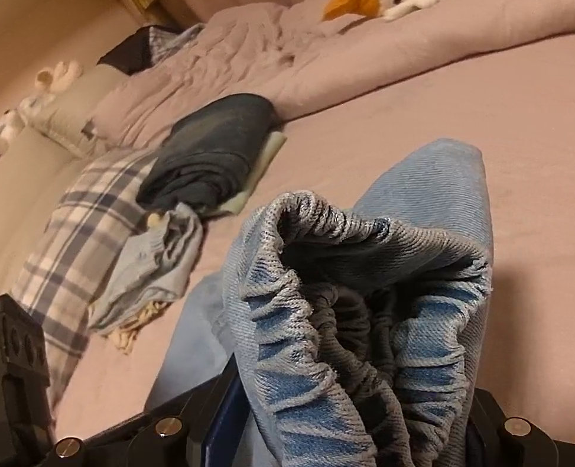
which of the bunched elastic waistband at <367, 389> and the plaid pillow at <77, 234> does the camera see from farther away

The plaid pillow is further.

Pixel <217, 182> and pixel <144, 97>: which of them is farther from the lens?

Pixel <144, 97> is deeper.

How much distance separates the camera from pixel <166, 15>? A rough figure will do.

Roughly 1356 mm from the viewpoint.

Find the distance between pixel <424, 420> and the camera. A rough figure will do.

Approximately 76 mm.

